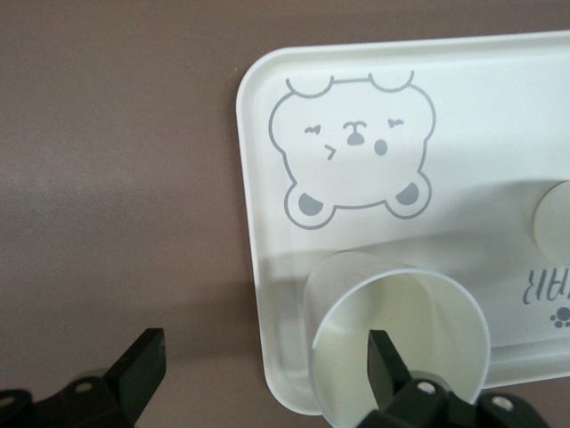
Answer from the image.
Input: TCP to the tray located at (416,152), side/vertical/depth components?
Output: 9.1 centimetres right, 9.9 centimetres up, 6.0 centimetres forward.
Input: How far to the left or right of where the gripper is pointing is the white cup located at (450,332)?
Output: 9.3 centimetres right.
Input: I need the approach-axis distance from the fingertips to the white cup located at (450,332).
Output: 1.2 centimetres.
